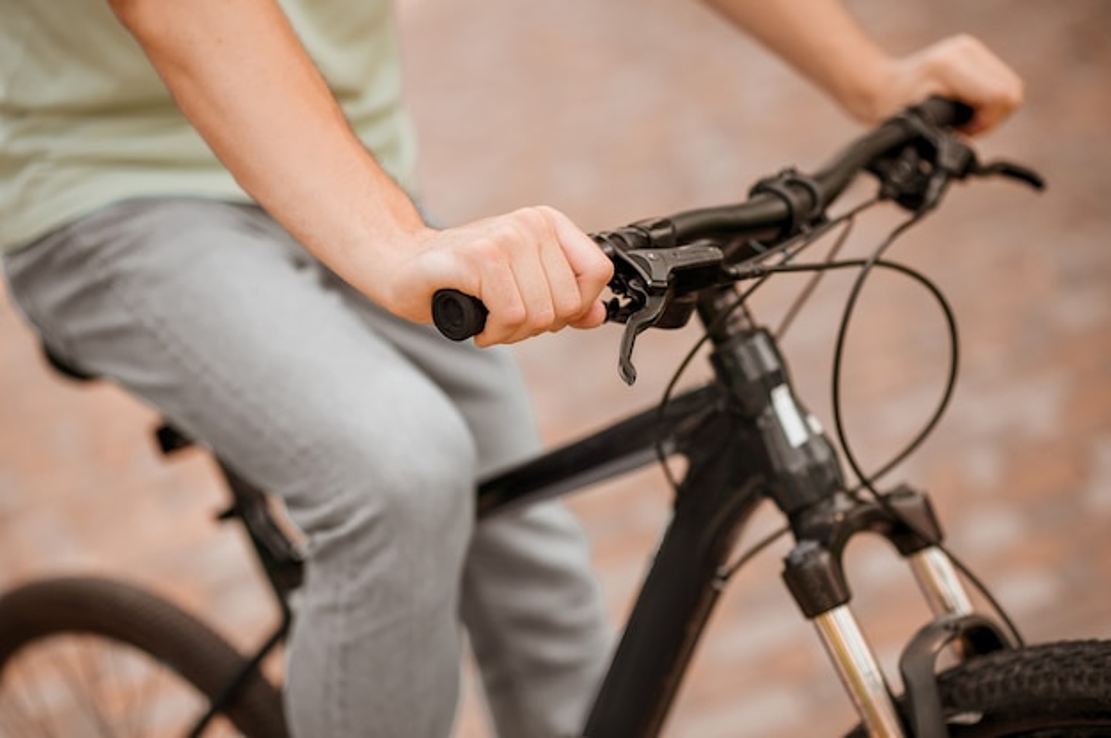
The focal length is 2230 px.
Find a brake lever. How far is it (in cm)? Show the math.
Location: (657, 288)
Edge pixels: (618, 371), (698, 242)
Span in pixels = sqrt((698 - 618)^2 + (371 - 242)^2) = 152 px
Physical span ≈ 8.6 cm
Distance from the camera = focal length * physical span / span in pixels = 2230 * 8.6 / 152 = 126.2 cm
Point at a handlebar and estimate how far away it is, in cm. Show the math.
Location: (790, 199)
Edge pixels: (433, 316), (1030, 172)
Span in pixels = sqrt((1030 - 433)^2 + (316 - 172)^2) = 614 px
Physical span ≈ 40.5 cm
Distance from the camera = focal length * physical span / span in pixels = 2230 * 40.5 / 614 = 147.1 cm
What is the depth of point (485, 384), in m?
1.822
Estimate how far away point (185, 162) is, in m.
1.636
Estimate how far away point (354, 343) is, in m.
1.561
